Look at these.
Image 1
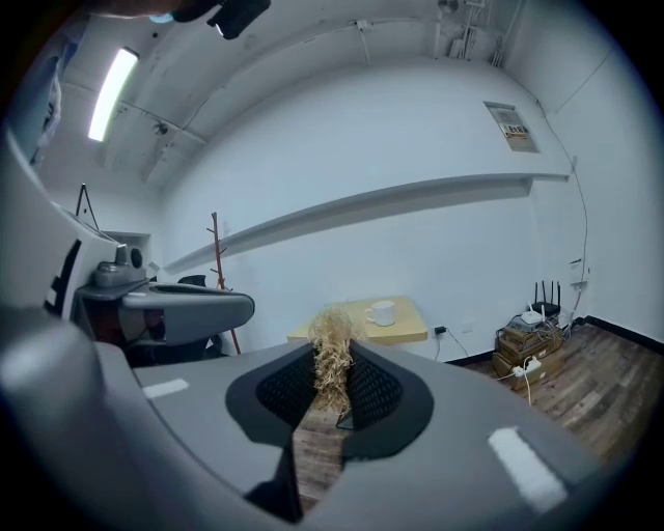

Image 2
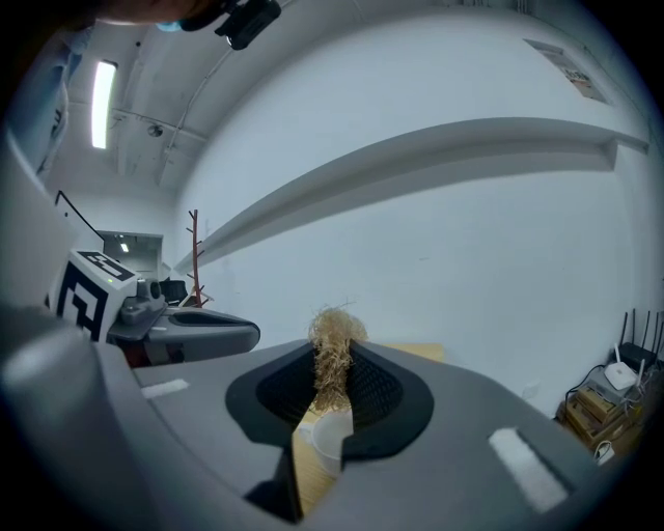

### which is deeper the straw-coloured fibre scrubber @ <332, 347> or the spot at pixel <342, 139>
The spot at pixel <342, 139>

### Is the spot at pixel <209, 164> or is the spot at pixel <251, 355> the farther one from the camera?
The spot at pixel <209, 164>

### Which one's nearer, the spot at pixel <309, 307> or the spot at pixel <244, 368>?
The spot at pixel <244, 368>

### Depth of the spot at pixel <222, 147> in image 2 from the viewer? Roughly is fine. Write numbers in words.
One thousand thirty-six millimetres

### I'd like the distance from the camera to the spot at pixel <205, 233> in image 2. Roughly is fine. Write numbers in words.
One thousand one hundred four millimetres

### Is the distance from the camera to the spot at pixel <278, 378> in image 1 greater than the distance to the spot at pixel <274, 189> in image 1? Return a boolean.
False

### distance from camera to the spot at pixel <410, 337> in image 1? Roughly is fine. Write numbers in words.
Five hundred six millimetres

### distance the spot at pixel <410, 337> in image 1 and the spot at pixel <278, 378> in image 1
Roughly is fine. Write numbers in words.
Five hundred eighty millimetres

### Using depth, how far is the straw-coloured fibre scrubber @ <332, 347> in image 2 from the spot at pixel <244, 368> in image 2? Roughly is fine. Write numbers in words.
Fifty-three millimetres

